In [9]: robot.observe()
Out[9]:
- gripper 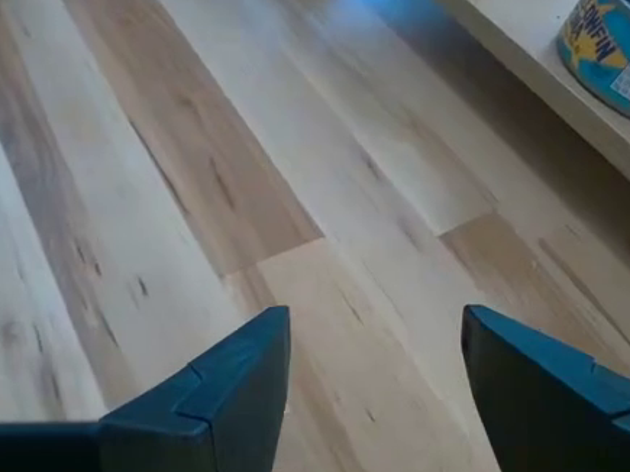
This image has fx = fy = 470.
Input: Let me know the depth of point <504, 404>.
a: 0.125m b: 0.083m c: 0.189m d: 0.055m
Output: b
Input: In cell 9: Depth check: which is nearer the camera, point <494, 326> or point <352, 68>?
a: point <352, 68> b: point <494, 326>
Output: b
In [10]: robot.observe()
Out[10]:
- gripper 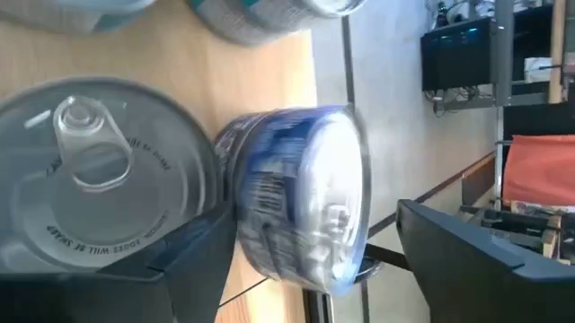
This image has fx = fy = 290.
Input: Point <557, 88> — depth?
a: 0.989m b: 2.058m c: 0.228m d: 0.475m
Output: b
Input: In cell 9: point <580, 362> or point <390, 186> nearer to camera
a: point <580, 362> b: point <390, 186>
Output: a
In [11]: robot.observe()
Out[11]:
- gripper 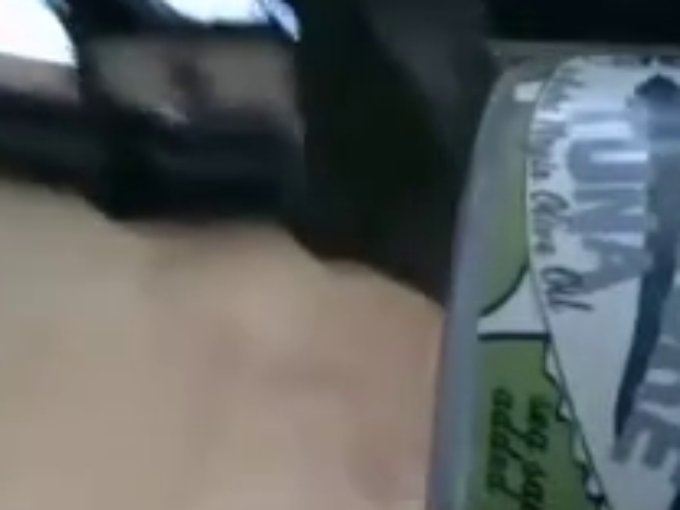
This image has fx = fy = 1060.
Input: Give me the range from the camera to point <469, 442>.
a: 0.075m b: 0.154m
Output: a
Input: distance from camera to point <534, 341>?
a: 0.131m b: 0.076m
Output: b
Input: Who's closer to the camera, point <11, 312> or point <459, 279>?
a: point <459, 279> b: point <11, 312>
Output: a
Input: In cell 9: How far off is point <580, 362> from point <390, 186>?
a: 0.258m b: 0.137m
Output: b
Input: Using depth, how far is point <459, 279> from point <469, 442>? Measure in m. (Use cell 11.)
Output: 0.013m
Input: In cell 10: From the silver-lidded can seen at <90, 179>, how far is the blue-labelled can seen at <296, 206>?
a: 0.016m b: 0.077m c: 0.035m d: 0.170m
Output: b
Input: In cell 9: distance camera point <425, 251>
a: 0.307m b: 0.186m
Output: b
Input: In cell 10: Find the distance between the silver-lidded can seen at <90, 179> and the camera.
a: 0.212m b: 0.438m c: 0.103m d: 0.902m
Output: c
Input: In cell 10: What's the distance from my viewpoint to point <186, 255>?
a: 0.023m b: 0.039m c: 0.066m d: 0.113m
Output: c
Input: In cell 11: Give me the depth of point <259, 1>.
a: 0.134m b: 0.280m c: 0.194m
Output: c
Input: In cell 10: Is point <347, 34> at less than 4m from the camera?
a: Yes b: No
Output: a
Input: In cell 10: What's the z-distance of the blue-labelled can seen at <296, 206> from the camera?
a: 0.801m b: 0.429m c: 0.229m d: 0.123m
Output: d
